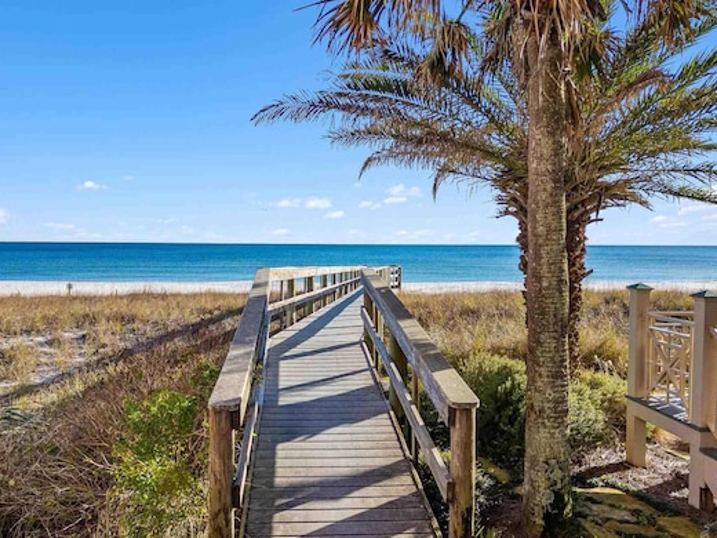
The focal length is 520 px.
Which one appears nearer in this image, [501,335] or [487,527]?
[487,527]

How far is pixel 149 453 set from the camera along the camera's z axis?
143 inches

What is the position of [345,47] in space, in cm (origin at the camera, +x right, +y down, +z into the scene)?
(-12, -206, 487)

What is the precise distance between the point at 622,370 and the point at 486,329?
10.5ft

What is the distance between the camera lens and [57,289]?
92.6 feet

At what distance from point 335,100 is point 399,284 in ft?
60.5

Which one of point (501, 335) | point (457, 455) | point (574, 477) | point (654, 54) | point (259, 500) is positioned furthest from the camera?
point (501, 335)

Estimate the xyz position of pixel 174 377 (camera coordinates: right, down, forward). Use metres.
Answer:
(-2.41, 1.42, 6.71)

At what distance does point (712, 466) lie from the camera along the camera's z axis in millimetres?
4791

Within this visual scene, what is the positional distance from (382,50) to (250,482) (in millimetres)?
5704

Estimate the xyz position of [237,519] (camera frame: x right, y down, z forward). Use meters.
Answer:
(-0.79, 1.63, 3.36)

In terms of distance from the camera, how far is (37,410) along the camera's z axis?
6.86 meters

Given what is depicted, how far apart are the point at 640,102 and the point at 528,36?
366 cm

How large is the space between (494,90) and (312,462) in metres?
5.93

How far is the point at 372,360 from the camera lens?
23.0 ft

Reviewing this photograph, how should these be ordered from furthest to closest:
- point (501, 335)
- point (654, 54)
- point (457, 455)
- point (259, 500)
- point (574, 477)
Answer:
1. point (501, 335)
2. point (654, 54)
3. point (574, 477)
4. point (259, 500)
5. point (457, 455)

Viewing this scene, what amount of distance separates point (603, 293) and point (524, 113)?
16.0 m

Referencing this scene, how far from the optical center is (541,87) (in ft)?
13.5

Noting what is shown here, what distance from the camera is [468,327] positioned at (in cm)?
1237

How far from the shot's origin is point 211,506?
2.88 m

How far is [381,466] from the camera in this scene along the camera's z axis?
413 cm

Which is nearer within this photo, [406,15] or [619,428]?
[406,15]
